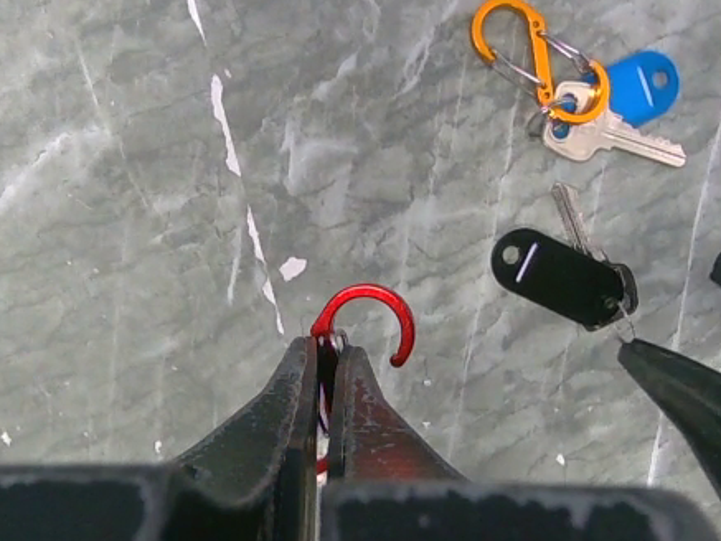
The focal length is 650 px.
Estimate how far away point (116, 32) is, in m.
0.191
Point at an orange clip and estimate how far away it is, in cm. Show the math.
Position in the image: (537, 25)
Edge pixels: (478, 9), (600, 112)
Apparent span = sqrt((600 - 478)^2 + (112 - 9)^2) = 160 px
Real span: about 5.1 cm
Distance from the camera = focal length * real span / apparent span = 650 * 5.1 / 160 = 20.7 cm
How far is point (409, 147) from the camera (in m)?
0.208
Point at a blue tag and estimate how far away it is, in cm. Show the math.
Position in the image: (644, 79)
Edge pixels: (628, 56), (656, 116)
Apparent span = sqrt((656 - 628)^2 + (116 - 56)^2) = 66 px
Real span: about 2.2 cm
Distance from the camera = focal length * real span / apparent span = 650 * 2.2 / 66 = 21.7 cm
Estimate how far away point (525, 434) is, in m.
0.229
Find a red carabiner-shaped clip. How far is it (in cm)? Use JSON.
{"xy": [393, 301], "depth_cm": 14.8}
